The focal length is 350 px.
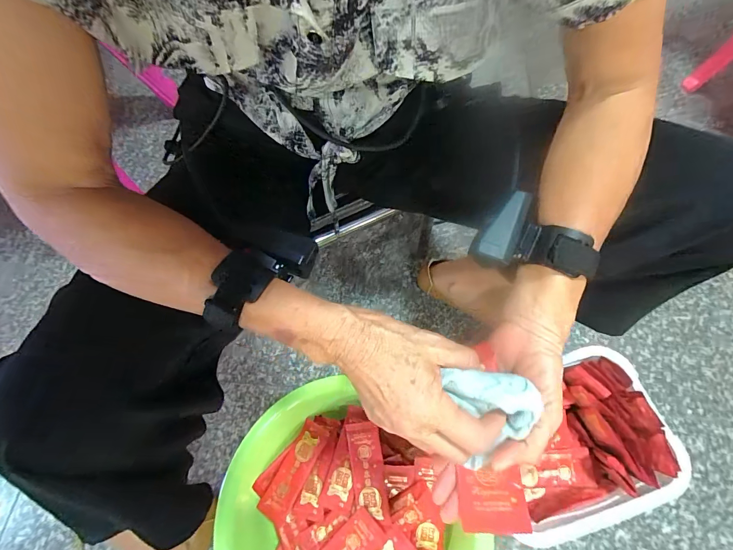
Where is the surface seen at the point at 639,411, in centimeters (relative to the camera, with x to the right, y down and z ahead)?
(34.5, 17.3, 44.4)

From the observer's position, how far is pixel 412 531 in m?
0.47

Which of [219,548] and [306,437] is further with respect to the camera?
[306,437]

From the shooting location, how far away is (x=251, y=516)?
0.48 metres

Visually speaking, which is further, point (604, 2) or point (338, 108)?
point (338, 108)

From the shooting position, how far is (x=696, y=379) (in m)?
0.57

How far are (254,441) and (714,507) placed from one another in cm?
65.9

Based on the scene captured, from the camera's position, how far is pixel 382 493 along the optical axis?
46.8 cm

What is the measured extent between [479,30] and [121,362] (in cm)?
35.8

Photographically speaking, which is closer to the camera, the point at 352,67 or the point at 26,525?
the point at 352,67

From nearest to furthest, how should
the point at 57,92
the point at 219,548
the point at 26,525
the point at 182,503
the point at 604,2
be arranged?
the point at 604,2 → the point at 57,92 → the point at 182,503 → the point at 219,548 → the point at 26,525

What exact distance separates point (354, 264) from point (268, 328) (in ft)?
1.49

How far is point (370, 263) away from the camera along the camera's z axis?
69.7cm

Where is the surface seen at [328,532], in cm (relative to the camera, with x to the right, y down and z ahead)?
(-5.1, 34.6, 47.1)

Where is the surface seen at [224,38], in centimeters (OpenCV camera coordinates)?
(-9.4, -15.7, 23.3)

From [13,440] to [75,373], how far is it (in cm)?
4.8

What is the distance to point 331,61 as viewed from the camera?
0.25m

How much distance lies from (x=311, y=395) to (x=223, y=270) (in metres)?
0.33

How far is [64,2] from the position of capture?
17.2cm

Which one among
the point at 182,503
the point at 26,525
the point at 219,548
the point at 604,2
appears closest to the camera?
the point at 604,2

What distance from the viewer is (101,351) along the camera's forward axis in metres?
0.27

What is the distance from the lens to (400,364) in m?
0.24

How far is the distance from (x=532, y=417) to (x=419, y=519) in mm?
314
